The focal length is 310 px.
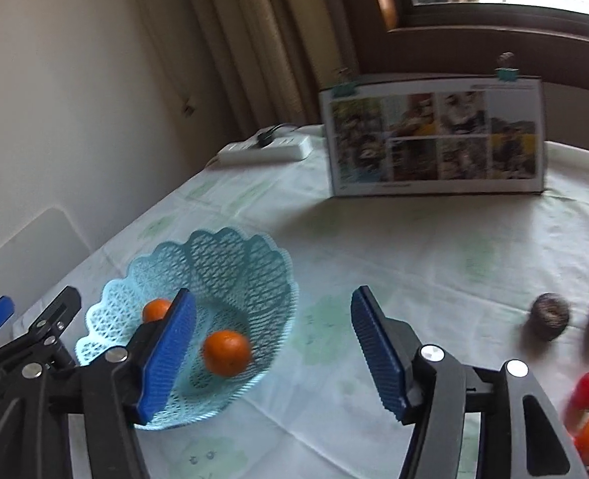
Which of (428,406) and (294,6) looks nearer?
(428,406)

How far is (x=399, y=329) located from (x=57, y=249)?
2.743 ft

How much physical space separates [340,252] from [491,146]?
225mm

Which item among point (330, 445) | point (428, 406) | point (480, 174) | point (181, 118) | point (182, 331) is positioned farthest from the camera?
point (181, 118)

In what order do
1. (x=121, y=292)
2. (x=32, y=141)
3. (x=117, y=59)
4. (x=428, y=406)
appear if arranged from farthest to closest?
(x=117, y=59) → (x=32, y=141) → (x=121, y=292) → (x=428, y=406)

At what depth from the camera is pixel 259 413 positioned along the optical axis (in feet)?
0.686

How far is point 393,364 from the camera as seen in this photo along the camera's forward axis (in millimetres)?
80

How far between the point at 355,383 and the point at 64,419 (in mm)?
196

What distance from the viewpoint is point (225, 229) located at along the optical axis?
0.313 metres

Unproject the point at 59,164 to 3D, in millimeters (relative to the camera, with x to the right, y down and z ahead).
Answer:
(-583, -174, 589)

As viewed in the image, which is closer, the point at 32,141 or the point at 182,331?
the point at 182,331

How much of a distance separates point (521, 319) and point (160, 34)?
972mm

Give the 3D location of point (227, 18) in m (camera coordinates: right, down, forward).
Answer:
(-0.178, -0.606, 0.681)

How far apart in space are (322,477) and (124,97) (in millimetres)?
874

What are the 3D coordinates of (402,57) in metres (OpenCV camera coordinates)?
(0.285, -0.456, 0.655)

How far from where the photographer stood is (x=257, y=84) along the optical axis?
801 mm

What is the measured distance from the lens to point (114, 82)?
2.077 ft

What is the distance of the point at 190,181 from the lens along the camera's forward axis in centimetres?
58.7

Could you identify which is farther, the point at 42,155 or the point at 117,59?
the point at 117,59

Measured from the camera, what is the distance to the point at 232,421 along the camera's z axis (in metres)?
0.207

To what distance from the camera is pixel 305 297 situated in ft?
0.960

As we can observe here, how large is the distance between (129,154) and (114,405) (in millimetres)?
829

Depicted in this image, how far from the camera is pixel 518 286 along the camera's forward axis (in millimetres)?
224
